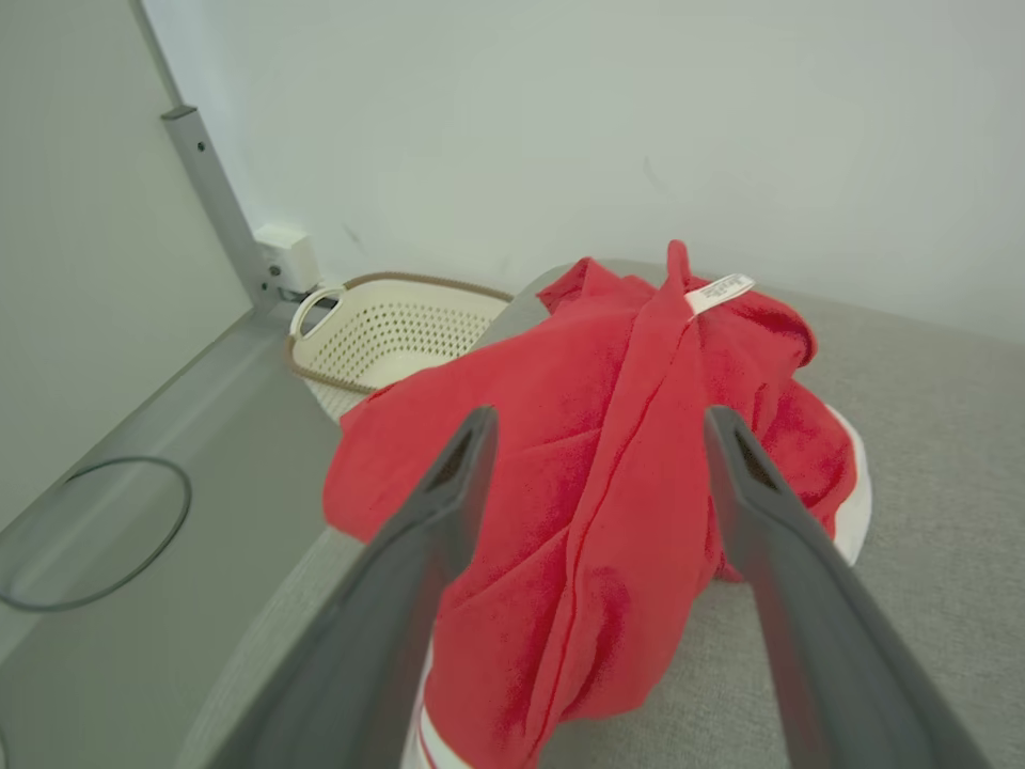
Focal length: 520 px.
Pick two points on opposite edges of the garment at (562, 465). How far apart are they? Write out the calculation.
Actual size ~ 14.2 cm
Edge pixels: (486, 347), (677, 642)
Size in pixels = sqrt((677 - 486)**2 + (642 - 347)**2) = 351 px
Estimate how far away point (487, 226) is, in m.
0.68
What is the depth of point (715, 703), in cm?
21.2
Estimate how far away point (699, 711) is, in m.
0.21
